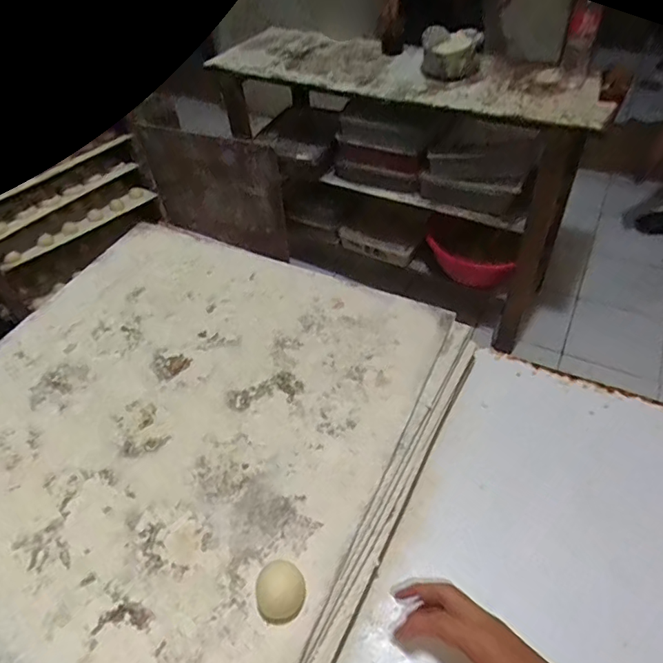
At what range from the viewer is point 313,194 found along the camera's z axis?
5.768 ft

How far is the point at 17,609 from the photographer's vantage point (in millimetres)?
479

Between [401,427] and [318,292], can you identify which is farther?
[318,292]

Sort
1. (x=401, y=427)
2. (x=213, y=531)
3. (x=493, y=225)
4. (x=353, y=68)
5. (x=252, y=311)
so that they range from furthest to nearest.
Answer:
(x=353, y=68) > (x=493, y=225) > (x=252, y=311) > (x=401, y=427) > (x=213, y=531)

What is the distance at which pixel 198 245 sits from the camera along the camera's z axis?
843 millimetres

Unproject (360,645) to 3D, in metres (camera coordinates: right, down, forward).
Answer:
(0.028, 0.304, 0.485)

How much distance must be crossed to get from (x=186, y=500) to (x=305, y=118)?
161.6 centimetres

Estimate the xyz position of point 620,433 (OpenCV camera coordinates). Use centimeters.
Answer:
(35.9, 12.7, 62.1)

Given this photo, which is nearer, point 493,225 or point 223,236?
point 493,225

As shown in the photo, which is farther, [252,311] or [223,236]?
[223,236]

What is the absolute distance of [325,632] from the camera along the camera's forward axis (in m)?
0.47

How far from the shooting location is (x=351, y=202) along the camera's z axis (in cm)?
172.4

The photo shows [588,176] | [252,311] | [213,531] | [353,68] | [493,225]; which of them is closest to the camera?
[213,531]

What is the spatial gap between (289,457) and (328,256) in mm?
1450

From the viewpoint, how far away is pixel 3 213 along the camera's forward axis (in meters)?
1.45

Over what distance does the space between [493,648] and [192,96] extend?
6.836 ft

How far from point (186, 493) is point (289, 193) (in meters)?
1.40

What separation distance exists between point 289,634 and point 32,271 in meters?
1.57

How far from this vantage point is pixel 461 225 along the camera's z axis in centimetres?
145.0

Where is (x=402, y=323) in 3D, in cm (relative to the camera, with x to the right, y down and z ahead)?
(9.8, -1.1, 69.0)

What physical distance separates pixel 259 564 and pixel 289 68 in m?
1.52

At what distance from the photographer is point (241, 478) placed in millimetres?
556

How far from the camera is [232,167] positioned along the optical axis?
5.746 ft
